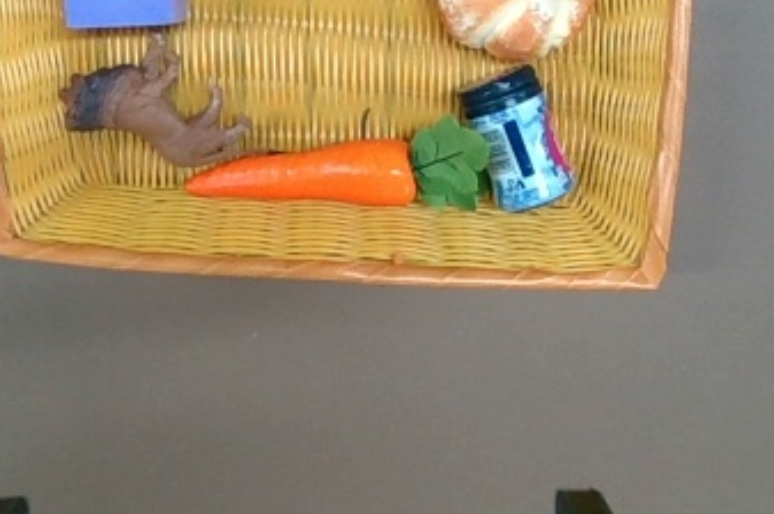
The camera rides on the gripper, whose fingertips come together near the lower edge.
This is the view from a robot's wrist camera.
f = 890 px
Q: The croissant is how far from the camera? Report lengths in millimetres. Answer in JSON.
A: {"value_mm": 502}
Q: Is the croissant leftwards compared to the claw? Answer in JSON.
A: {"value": false}
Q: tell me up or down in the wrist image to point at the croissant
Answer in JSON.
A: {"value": "up"}
